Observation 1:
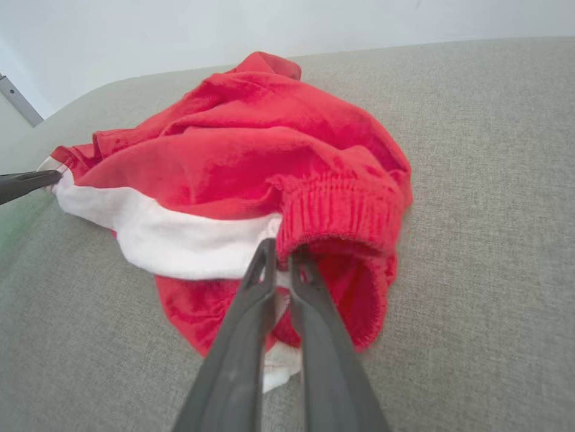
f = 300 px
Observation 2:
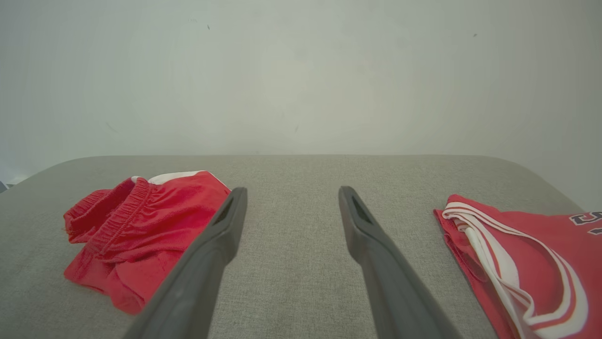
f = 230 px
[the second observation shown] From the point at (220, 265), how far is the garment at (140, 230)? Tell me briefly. Just about 19.6 cm.
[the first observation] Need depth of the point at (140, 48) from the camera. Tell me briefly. Looks like 67.4 cm.
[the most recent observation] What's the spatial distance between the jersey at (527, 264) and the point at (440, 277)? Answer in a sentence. My estimate is 7.2 cm.
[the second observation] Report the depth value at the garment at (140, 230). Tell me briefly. Maybe 22.0 cm.
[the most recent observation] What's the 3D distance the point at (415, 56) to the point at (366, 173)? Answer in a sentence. My estimate is 29.7 cm.
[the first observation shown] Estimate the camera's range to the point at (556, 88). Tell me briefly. Roughly 18.8 cm.
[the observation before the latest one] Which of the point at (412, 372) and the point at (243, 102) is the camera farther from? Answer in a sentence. That's the point at (243, 102).
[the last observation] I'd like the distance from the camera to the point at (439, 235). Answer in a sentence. The depth is 25.3 cm.
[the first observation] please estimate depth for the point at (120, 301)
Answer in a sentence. Its depth is about 17.1 cm.
